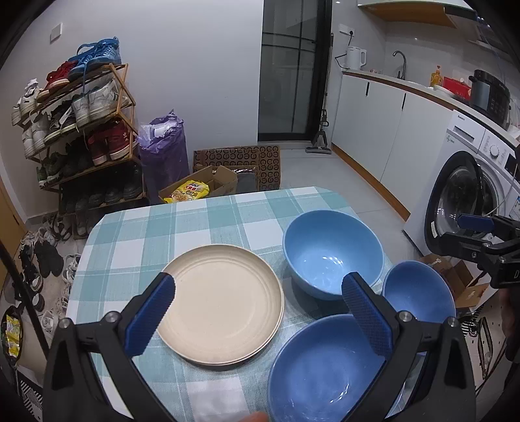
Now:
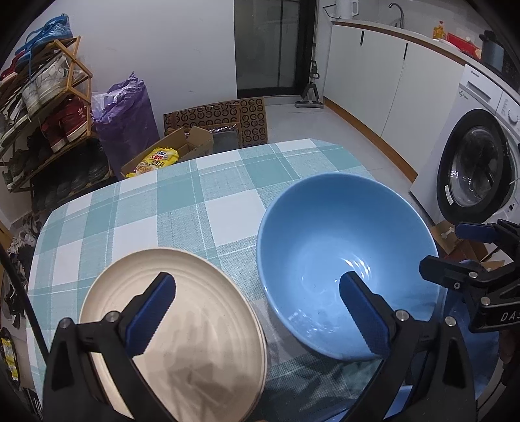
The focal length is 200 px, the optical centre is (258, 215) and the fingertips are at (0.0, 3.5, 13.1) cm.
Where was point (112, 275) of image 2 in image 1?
[178, 262]
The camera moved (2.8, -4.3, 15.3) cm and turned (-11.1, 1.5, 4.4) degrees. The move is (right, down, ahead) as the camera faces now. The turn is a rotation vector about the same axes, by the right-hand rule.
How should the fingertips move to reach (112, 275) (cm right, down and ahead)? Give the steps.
Match in image 1: (178, 262)
Lens distortion: too large to triangulate
Estimated depth: about 16.8 cm
Right of the camera: about -16.0 cm
Down from the camera: about 6.5 cm
Offset = (right, down, depth) - fingertips = (-16.0, 6.5, 16.8) - (0.0, 3.5, 13.1) = (-16.0, 3.0, 3.7) cm
Is that point where the fingertips would close? no
